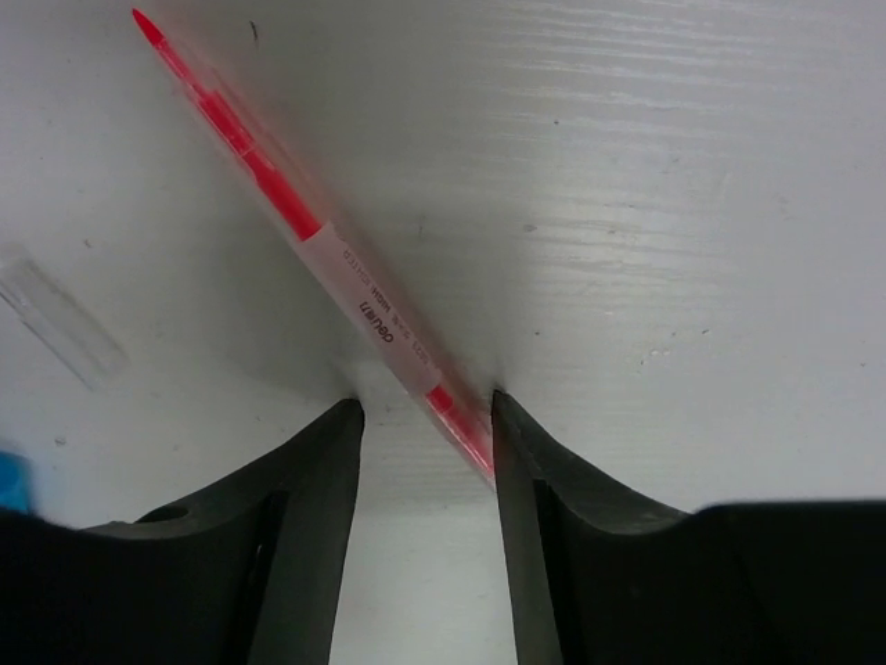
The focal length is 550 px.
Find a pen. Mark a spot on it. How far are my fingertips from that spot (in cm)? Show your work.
Where the fingertips would meet: pixel (426, 406), depth ≈ 14.9 cm
Pen: pixel (330, 256), depth ≈ 12.0 cm
Forward = object depth - fingertip depth = 12.0 - 14.9 = -2.9 cm
Right of the fingertips ≈ -2.0 cm
Down from the fingertips ≈ -3.7 cm
Total distance = √(forward² + right² + down²) = √((-2.9)² + (-2.0)² + (-3.7)²) = 5.1 cm
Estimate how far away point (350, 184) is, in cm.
11.2
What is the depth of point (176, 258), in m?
0.121
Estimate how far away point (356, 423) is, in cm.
13.3
